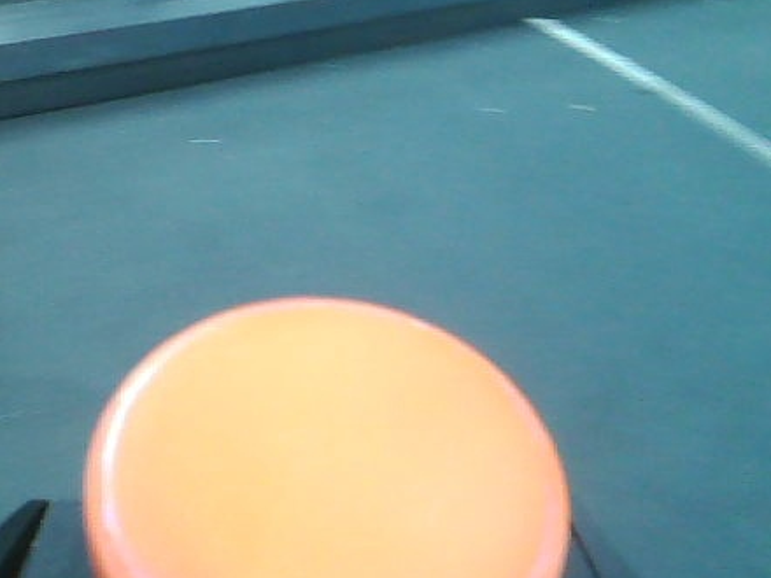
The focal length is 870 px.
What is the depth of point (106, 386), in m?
0.59
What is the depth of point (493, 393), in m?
0.10
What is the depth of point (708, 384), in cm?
60.6
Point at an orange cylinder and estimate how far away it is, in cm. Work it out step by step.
Pixel: (328, 521)
Edges: (88, 531), (568, 531)
Size in the image = 568 − 88 = 480 px
Actual size ≈ 4.8 cm
Depth = focal length × actual size ÷ size in the image = 870 × 4.8 ÷ 480 = 8.7 cm
